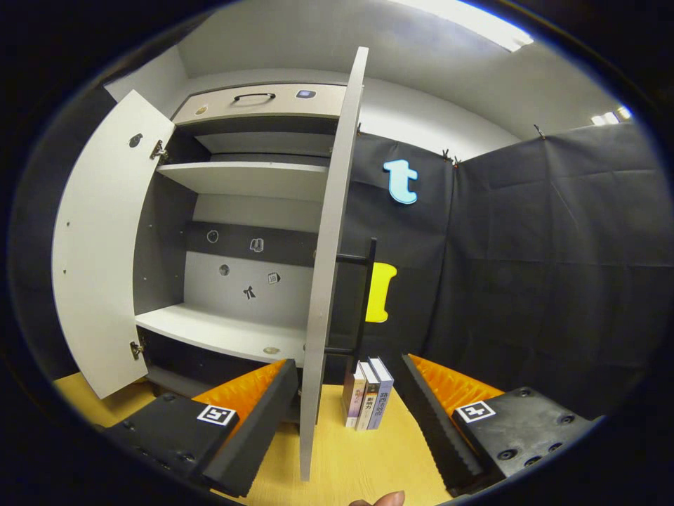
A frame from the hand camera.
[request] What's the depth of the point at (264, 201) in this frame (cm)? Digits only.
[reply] 70.6
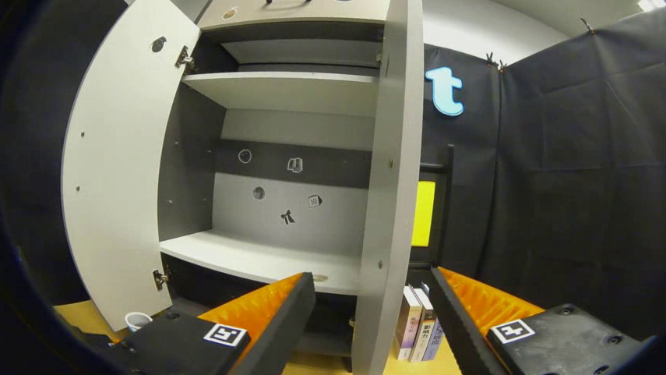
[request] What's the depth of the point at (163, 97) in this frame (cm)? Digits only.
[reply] 40.9
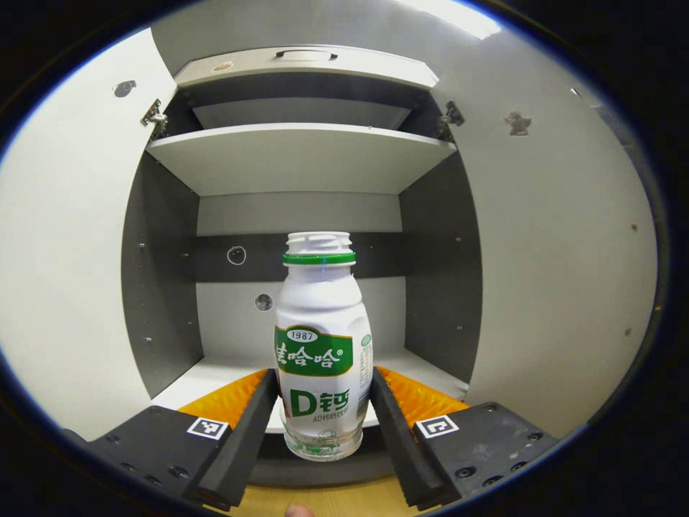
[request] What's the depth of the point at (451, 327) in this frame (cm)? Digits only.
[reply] 35.7
